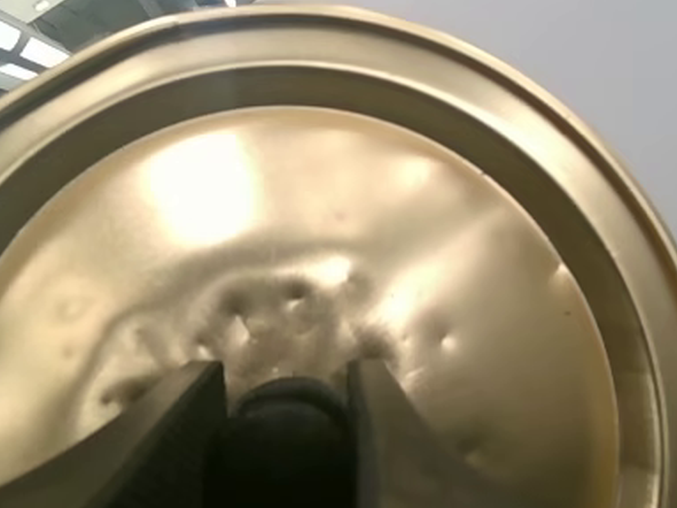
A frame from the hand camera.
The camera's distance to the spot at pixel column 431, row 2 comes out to 0.380 meters.
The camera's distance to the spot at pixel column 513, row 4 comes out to 0.383 meters.
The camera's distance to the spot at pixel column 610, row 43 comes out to 0.387 meters.
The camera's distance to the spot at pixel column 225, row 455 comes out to 0.121 meters.
